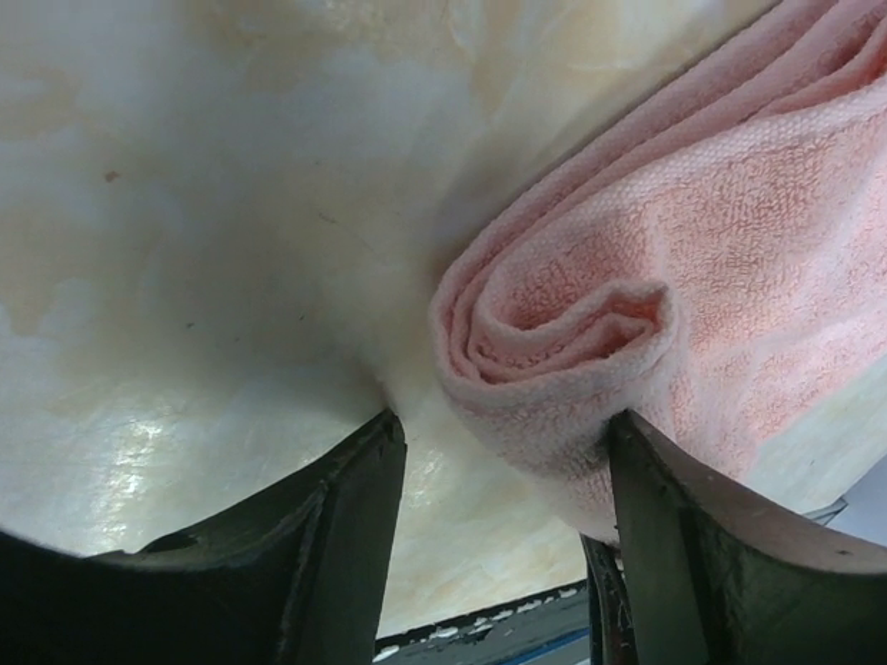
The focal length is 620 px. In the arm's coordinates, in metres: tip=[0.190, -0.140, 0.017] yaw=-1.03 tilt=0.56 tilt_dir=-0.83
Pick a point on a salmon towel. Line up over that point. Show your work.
Salmon towel: pixel (780, 218)
Going straight down, the gripper lands at: (502, 423)
Offset right in the picture ≈ 0.069 m
Offset up in the picture ≈ 0.040 m
Picture right, in the arm's axes = (cos(yaw), sin(yaw)) = (cos(-1.03), sin(-1.03)) = (0.515, -0.857)
Picture up, in the arm's axes = (-sin(yaw), cos(yaw)) = (0.857, 0.515)
Move = offset right × picture right + offset up × picture up = 0.069 × (0.515, -0.857) + 0.040 × (0.857, 0.515) = (0.070, -0.039) m
New position = tip + move = (0.190, -0.140) + (0.070, -0.039) = (0.260, -0.179) m
Distance to move = √(0.070² + (-0.039)²) = 0.080 m
Lined up already (within 0.02 m)? 0.080 ≥ 0.02, so no
